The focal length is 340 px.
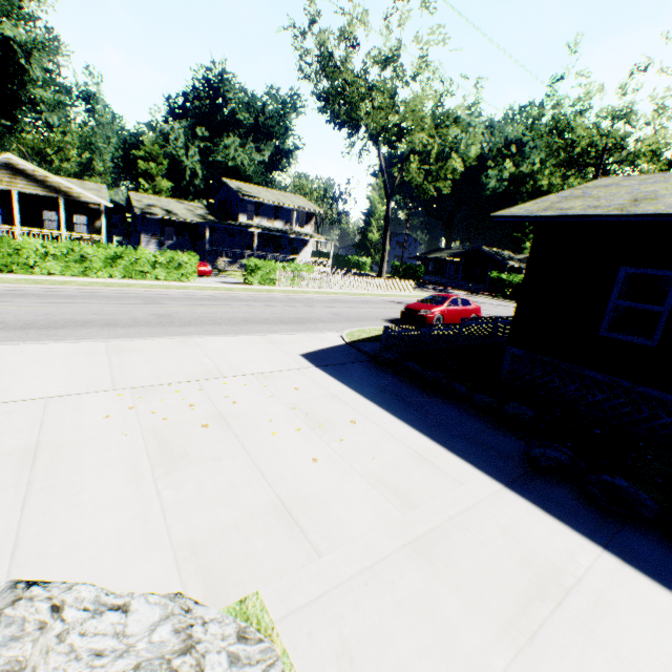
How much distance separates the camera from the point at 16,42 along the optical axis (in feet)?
129

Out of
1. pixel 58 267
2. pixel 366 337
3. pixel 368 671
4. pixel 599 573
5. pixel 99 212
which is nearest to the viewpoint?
pixel 368 671

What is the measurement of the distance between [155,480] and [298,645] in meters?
2.63

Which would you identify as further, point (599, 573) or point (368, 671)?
point (599, 573)

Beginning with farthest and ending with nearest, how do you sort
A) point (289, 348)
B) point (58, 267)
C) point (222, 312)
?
point (58, 267) > point (222, 312) > point (289, 348)

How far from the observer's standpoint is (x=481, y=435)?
654 centimetres

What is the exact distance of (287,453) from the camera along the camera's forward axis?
520cm

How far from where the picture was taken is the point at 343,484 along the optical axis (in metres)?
4.65

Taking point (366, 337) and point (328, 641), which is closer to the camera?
point (328, 641)

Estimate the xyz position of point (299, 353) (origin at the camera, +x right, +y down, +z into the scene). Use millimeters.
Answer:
(-1084, 518, 10055)

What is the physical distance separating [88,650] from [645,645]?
4.42m

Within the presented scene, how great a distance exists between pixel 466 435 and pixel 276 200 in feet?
133

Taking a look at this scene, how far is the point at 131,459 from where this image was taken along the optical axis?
15.1ft

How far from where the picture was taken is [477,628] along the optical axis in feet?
9.84

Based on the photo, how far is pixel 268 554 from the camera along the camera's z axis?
11.3 feet

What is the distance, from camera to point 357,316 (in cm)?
1756

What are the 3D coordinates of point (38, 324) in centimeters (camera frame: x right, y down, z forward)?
(-861, -32, 972)

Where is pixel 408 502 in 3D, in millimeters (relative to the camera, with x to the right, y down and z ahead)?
(969, 2210, 4461)

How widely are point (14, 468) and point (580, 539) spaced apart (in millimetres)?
7107

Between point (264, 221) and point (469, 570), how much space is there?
42.3 m

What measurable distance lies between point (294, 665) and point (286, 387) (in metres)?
5.25

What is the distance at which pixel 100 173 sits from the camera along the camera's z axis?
245ft

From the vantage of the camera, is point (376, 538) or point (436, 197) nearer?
point (376, 538)
